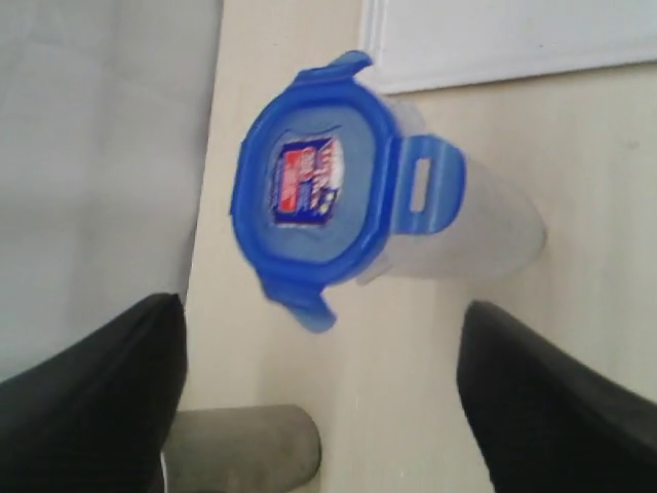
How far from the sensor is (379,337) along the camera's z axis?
37.7 centimetres

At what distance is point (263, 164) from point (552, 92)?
203mm

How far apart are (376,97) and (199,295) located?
39.9 cm

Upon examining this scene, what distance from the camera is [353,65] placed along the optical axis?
0.198 metres

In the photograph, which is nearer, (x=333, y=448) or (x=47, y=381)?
(x=47, y=381)

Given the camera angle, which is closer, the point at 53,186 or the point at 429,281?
the point at 429,281

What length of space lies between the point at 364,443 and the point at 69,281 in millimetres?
298

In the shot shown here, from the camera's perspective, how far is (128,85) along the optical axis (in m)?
0.500

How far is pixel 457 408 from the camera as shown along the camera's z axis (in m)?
0.330

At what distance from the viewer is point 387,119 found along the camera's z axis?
0.176 meters

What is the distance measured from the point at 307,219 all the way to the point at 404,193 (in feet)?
0.145

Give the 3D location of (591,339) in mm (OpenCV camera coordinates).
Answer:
(148, 65, 284)

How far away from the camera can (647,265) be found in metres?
0.272

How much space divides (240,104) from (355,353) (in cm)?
28.7

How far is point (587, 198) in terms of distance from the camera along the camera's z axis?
0.296 m

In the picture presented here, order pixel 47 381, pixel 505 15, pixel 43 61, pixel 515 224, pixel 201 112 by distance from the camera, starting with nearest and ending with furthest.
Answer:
1. pixel 47 381
2. pixel 515 224
3. pixel 505 15
4. pixel 43 61
5. pixel 201 112

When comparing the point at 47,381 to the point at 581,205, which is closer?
the point at 47,381

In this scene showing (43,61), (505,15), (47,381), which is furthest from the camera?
(43,61)

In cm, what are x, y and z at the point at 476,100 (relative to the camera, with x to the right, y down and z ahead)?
(10.3, -8.5, 35.0)

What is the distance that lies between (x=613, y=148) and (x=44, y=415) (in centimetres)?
30.6

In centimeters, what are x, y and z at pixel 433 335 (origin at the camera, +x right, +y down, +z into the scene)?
(7.4, 7.7, 34.8)

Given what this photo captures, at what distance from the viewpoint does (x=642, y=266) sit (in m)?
0.273

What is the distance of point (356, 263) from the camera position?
6.92 inches
